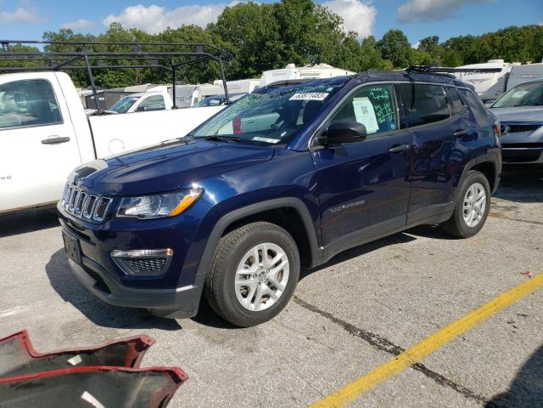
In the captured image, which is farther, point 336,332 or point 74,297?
point 74,297

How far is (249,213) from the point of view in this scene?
10.2 ft

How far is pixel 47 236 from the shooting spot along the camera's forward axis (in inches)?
227

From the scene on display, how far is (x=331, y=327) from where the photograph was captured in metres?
3.32

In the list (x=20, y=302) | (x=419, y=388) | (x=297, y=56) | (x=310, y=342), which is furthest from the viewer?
(x=297, y=56)

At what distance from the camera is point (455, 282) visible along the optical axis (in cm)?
401

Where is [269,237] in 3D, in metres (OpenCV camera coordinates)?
(-0.01, 0.24, 3.24)

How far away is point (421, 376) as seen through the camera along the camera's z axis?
2723 mm

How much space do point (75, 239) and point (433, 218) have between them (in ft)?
10.8

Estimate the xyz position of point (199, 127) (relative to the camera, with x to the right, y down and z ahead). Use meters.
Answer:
(-0.71, -0.76, 4.60)

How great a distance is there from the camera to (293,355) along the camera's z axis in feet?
9.76

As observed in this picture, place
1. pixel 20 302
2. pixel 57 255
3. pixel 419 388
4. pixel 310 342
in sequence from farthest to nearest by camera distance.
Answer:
pixel 57 255 → pixel 20 302 → pixel 310 342 → pixel 419 388

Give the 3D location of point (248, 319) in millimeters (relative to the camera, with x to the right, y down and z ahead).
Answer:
(-164, 808, 3240)

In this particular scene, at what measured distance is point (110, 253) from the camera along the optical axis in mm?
2947

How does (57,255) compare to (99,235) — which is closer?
(99,235)

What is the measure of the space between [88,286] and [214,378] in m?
1.13

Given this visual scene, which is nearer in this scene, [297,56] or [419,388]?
[419,388]

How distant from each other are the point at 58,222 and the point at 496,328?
5563 millimetres

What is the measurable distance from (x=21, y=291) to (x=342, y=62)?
174 ft

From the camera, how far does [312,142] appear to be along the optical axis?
3537 mm

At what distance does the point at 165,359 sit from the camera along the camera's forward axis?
2.97m

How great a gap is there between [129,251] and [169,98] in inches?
479

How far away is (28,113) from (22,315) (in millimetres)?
2835
